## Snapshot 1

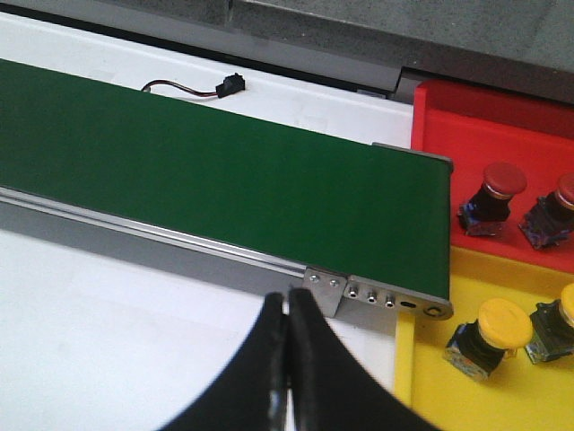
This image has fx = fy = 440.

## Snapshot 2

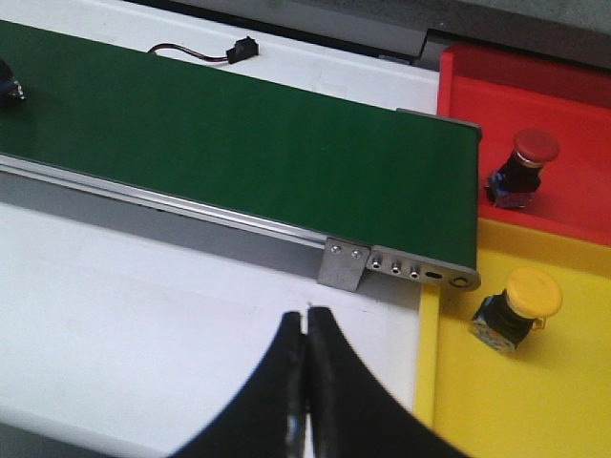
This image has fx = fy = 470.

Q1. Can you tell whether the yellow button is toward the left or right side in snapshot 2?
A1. right

